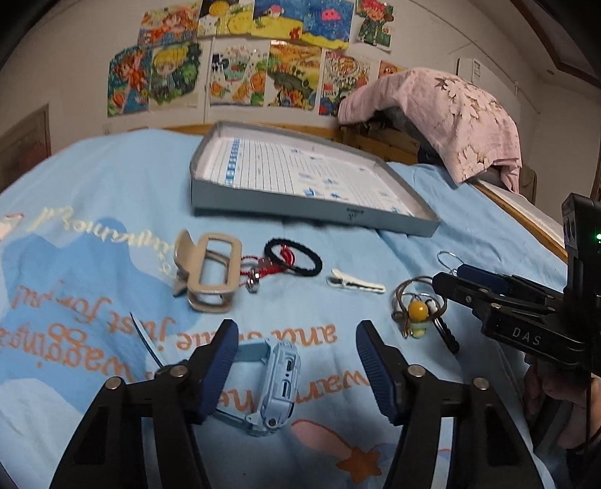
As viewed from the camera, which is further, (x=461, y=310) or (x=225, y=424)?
(x=461, y=310)

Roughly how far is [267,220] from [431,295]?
19.3 cm

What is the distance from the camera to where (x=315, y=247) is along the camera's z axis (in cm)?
25.4

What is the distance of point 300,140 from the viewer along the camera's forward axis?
0.445 m

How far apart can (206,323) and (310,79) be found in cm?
122.2

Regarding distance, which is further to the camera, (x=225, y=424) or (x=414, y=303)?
(x=414, y=303)

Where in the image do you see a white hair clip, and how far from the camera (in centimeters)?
(355, 285), 20.6 centimeters

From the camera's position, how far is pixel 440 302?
0.197 metres

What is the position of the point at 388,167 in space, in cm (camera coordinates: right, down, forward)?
(18.7, -16.7, 46.6)

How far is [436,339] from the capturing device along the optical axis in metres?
0.163

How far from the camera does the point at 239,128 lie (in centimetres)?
40.2

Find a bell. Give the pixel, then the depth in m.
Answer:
(252, 282), 0.190 m

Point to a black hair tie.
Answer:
[293, 258]

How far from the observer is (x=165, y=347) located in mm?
122

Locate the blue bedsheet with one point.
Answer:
[108, 180]

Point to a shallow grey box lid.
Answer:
(301,211)

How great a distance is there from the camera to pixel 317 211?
0.264 m

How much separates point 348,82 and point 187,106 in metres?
0.814

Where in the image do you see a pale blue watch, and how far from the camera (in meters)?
[276, 385], 0.097 meters

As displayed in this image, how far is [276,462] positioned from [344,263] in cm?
18.8

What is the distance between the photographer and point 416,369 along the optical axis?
2.75 inches

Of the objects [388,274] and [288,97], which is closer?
[388,274]

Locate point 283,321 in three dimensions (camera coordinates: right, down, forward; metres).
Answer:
(-0.012, 0.054, 0.162)
